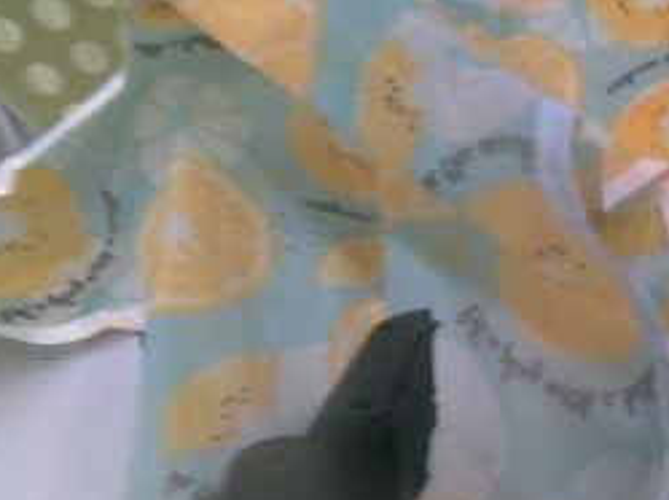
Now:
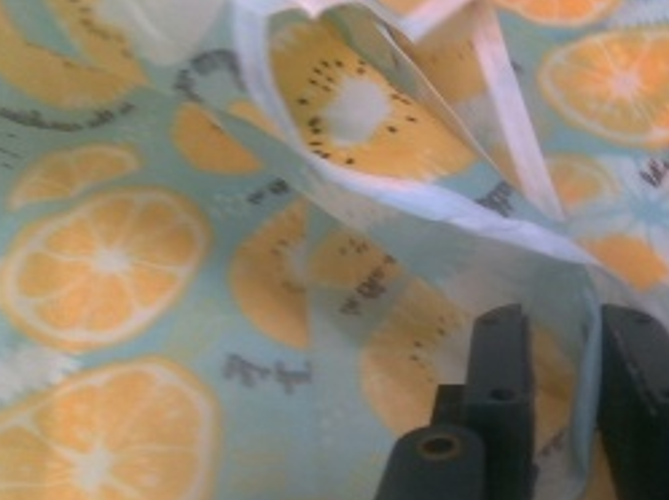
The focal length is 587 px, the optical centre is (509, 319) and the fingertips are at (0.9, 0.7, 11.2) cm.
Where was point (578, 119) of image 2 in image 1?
out of view
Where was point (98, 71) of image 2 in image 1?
[382, 169]
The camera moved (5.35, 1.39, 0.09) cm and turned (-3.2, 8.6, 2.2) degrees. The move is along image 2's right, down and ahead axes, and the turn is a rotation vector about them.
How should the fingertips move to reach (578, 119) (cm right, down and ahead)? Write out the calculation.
Same point in image 1: out of view, so can't triangulate
Depth by eye ≈ 16.3 cm
Right of the camera = (x - centre x) × depth / focal length = (578 - 509) × 16.3 / 587 = 1.9 cm
Down from the camera = (y - centre y) × depth / focal length = (119 - 319) × 16.3 / 587 = -5.6 cm
From the fingertips = (right, down, depth) - fingertips = (1.9, -5.6, 16.3) - (0.9, 0.7, 11.2) = (1.0, -6.3, 5.1) cm
If I closed now, would that point be between the fingertips? no
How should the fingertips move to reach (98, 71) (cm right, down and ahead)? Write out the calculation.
Same point in image 1: (382, 169)
Lens distortion: small
Corrected for the turn = (382, 169) rotated by (3.2, -8.6, -2.2) degrees = (276, 133)
Disparity in x = 276 - 98 = 178 px
Pixels from centre = 276 - 509 = -233 px
Depth = (focal length × move right - pixels from centre × move ahead) / disparity = (587 × 5.35 - (-233) × 0.09) / 178 = (3140.45 - (-20.97)) / 178 = 3161.42 / 178 = 17.8 cm
Right of the camera ≈ -12.6 cm
Down from the camera ≈ -7.6 cm
From the fingertips = (right, down, depth) - fingertips = (-12.6, -7.6, 17.8) - (0.9, 0.7, 11.2) = (-13.5, -8.3, 6.6) cm
If I closed now, would that point be between the fingertips? no
